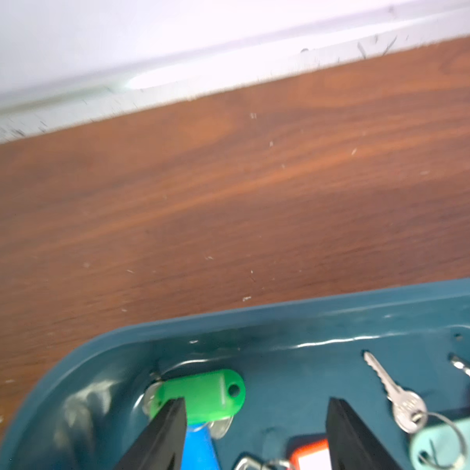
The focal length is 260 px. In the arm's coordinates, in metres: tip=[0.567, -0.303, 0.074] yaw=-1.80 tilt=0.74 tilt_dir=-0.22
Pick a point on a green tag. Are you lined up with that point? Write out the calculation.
Green tag: pixel (204, 393)
Spot straight below the gripper: (251, 380)
Offset right in the image: about -0.024 m
Offset up in the image: about -0.004 m
Image right, in the arm's axes = (cos(yaw), sin(yaw)) = (cos(-1.80), sin(-1.80)) = (-0.227, -0.974)
Image up, in the arm's axes = (-sin(yaw), cos(yaw)) = (0.974, -0.227)
Move = offset right * image right + offset up * image up = -0.024 * (-0.227, -0.974) + (-0.004) * (0.974, -0.227) = (0.002, 0.024) m
New position = tip + move = (0.567, -0.303) + (0.002, 0.024) = (0.569, -0.279) m
Length of the move = sqrt(0.002^2 + 0.024^2) = 0.024 m
Lined up (within 0.02 m)? 0.024 >= 0.02, so no
